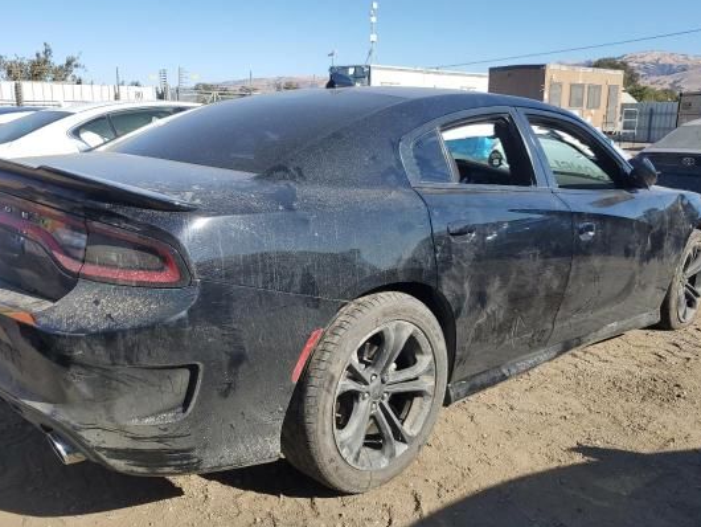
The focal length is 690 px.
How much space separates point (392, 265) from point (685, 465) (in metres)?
1.66

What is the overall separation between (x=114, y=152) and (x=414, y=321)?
164 cm

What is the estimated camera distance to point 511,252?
310cm

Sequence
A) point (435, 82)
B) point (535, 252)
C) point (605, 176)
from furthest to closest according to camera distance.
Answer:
point (435, 82), point (605, 176), point (535, 252)

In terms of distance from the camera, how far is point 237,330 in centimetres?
222

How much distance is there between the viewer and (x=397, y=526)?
2.56m

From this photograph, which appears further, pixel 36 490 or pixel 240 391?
pixel 36 490

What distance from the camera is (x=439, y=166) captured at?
3013mm

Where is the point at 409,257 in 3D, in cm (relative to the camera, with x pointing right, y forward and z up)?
(23, 268, 2)

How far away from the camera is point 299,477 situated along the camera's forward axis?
288 centimetres

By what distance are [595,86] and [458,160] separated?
28297 millimetres

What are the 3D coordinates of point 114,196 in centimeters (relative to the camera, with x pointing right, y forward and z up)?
(-74, 216, 21)

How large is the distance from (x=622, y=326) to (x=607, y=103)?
28529mm

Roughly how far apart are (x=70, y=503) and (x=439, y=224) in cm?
180

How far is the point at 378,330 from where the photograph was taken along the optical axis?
262cm

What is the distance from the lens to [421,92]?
3298mm

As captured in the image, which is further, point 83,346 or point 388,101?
point 388,101

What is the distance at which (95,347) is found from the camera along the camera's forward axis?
2.09 m

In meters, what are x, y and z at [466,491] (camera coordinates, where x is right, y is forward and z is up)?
(0.47, 2.80, -0.92)

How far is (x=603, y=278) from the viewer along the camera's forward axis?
3699 millimetres

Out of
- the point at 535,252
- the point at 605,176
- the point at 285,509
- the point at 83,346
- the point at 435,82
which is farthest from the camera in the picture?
the point at 435,82

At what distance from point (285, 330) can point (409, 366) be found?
74 centimetres
